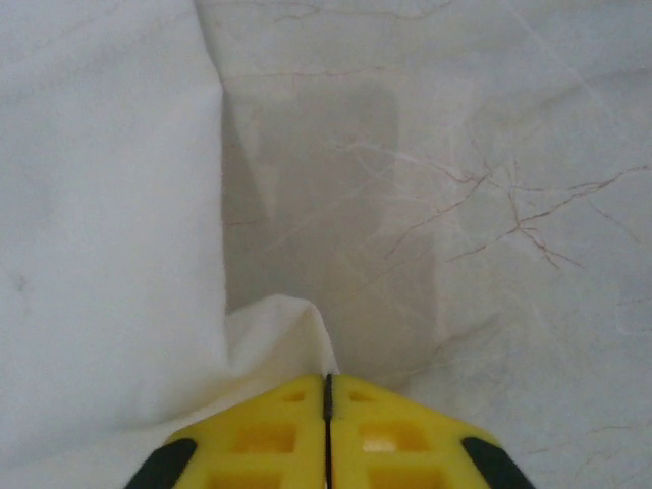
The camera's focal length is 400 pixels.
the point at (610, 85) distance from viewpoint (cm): 7.8
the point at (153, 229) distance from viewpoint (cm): 8.5
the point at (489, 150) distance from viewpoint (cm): 8.2
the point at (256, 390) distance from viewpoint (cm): 9.5
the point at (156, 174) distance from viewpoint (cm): 8.3
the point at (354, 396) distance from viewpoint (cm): 8.0
